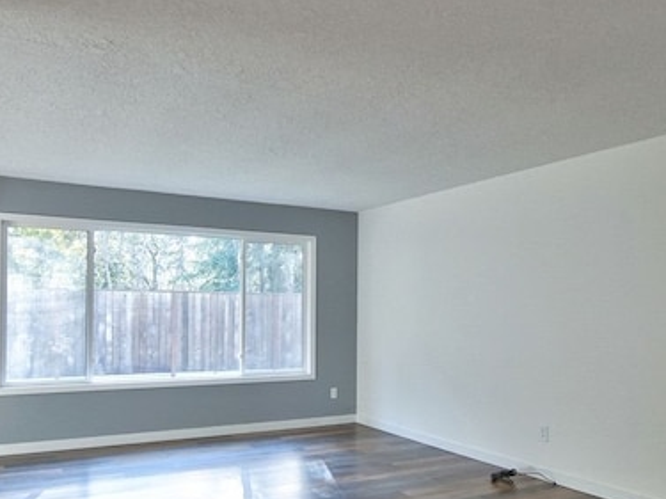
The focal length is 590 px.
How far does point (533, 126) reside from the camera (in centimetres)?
366

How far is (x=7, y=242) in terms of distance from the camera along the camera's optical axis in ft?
17.5

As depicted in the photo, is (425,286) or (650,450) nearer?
(650,450)

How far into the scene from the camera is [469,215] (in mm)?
5299

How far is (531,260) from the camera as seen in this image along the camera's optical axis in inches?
182

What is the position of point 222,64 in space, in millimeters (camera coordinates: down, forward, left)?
(-836, 2830, 501)

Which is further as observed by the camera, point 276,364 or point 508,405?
point 276,364

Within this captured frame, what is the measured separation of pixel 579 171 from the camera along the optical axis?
4308 millimetres

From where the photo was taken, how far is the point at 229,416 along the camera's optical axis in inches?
236

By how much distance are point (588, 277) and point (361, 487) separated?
2.22 meters

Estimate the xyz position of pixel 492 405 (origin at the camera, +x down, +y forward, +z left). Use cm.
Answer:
(133, 485, -136)

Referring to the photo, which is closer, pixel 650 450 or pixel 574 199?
pixel 650 450

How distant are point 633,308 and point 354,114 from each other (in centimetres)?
222

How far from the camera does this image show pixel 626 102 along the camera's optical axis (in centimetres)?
318

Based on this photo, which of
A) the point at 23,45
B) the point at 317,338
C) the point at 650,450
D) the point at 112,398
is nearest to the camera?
the point at 23,45

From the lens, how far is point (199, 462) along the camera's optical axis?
15.8ft

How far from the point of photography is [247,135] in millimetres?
3917

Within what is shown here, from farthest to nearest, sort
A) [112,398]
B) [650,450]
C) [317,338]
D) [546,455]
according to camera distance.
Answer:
[317,338] → [112,398] → [546,455] → [650,450]

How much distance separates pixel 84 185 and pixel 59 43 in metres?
3.17

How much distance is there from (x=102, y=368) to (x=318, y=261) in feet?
8.22

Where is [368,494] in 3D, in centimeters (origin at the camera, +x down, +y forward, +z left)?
(170, 393, -25)

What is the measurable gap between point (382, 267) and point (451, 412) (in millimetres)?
1841

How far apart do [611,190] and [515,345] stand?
4.61ft
